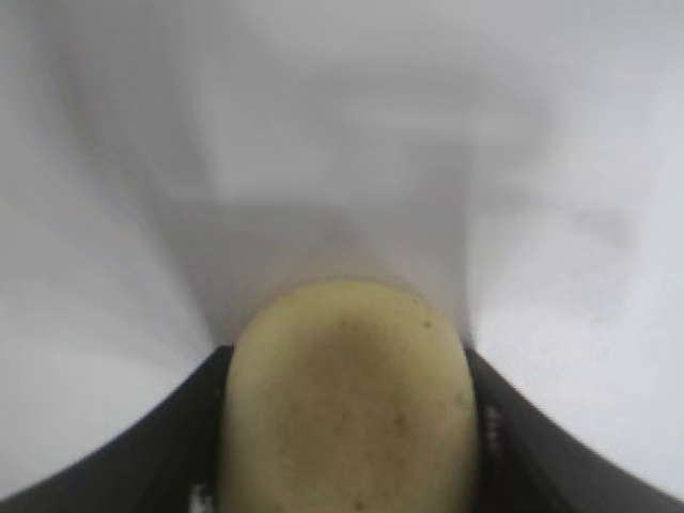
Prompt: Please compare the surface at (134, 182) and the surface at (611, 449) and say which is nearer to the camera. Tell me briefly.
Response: Closer: the surface at (134, 182)

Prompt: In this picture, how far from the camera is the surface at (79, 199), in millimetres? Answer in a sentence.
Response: I'd say 117 millimeters.

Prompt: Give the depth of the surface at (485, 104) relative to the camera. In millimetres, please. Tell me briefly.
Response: Somewhere near 102 millimeters.

